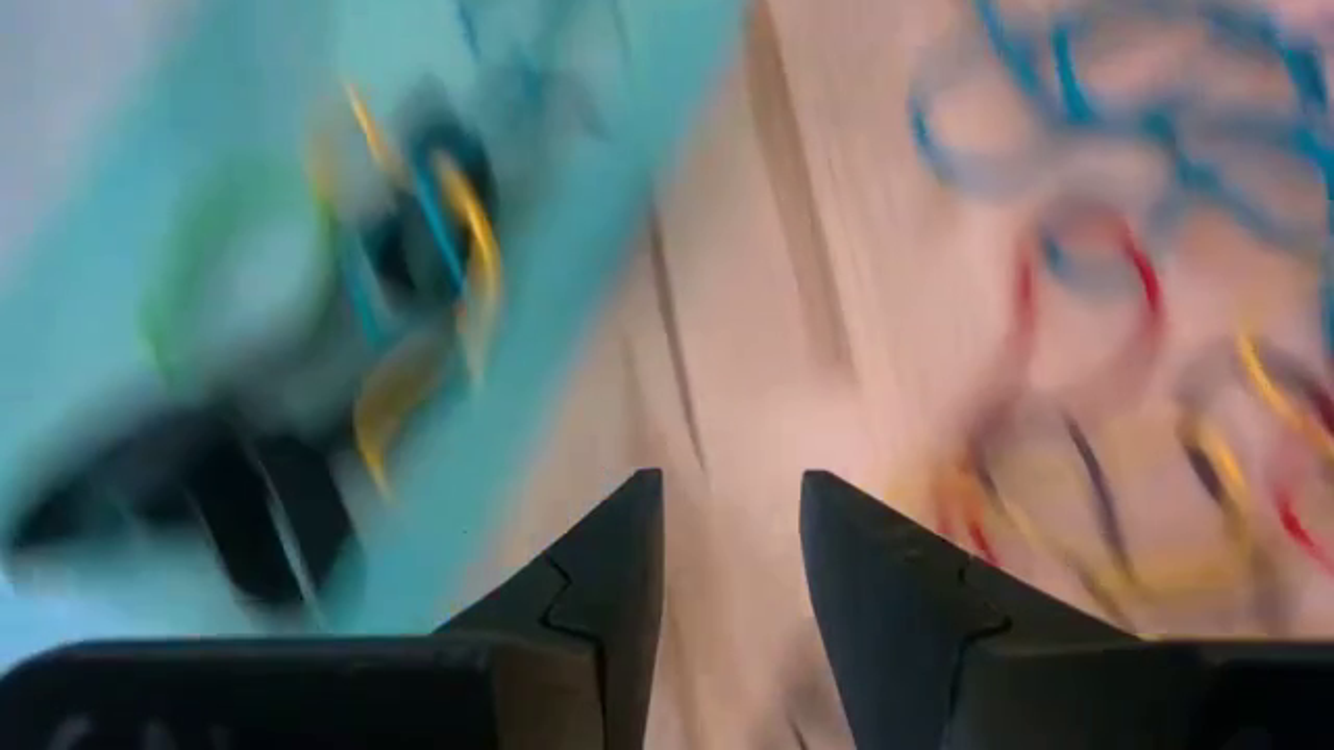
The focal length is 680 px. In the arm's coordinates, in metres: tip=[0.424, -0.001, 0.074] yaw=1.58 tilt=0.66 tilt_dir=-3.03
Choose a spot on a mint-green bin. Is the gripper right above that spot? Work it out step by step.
Mint-green bin: at (576, 76)
Going straight down, the gripper lands at: (734, 532)
Error right in the image ≈ -0.042 m
Error up in the image ≈ 0.129 m
Image right, in the arm's axes = (cos(yaw), sin(yaw)) = (cos(1.58), sin(1.58)) = (-0.009, 1.000)
Image up, in the arm's axes = (-sin(yaw), cos(yaw)) = (-1.000, -0.009)
Move = error right × image right + error up × image up = -0.042 × (-0.009, 1.000) + 0.129 × (-1.000, -0.009) = (-0.129, -0.043) m
Target = tip + move = (0.424, -0.001) + (-0.129, -0.043) = (0.295, -0.044) m
Length of the move = √((-0.129)² + (-0.043)²) = 0.136 m
Lined up (within 0.02 m)? 0.136 ≥ 0.02, so no
